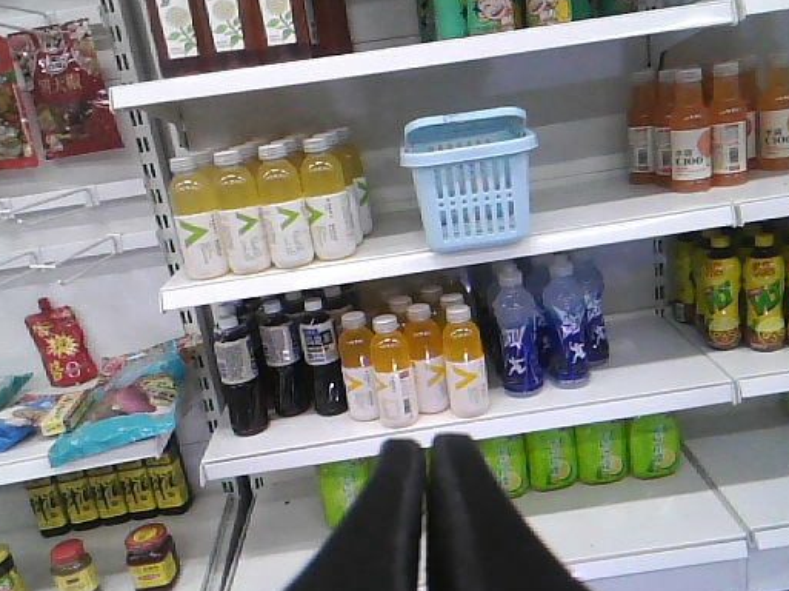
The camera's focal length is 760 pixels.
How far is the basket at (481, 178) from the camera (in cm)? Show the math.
Actual size ~ 16.0 cm
Edges: (416, 187), (527, 172)
Apparent size = sqrt((527 - 416)**2 + (187 - 172)**2) = 112 px
Depth = focal length * actual size / apparent size = 760 * 16.0 / 112 = 108.6 cm
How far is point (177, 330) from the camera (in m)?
1.513
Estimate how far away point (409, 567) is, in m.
0.081
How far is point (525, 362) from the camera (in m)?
1.286
